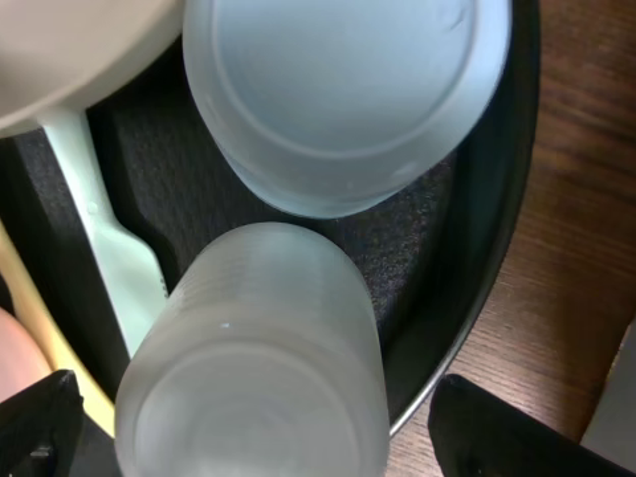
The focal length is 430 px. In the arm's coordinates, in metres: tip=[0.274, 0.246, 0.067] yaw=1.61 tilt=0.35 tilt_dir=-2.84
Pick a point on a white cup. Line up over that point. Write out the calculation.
White cup: at (252, 398)
Where the gripper would land: (255, 395)
Error right in the image ≈ 0.001 m
Error up in the image ≈ 0.006 m
Image right, in the arm's axes = (cos(yaw), sin(yaw)) = (cos(1.61), sin(1.61)) = (-0.039, 0.999)
Image up, in the arm's axes = (-sin(yaw), cos(yaw)) = (-0.999, -0.039)
Move = error right × image right + error up × image up = 0.001 × (-0.039, 0.999) + 0.006 × (-0.999, -0.039) = (-0.006, 0.001) m
Target = tip + move = (0.274, 0.246) + (-0.006, 0.001) = (0.268, 0.247) m
Distance to move = √((-0.006)² + 0.001²) = 0.006 m
Lined up to begin with (within 0.02 m)? 0.006 < 0.02, so yes
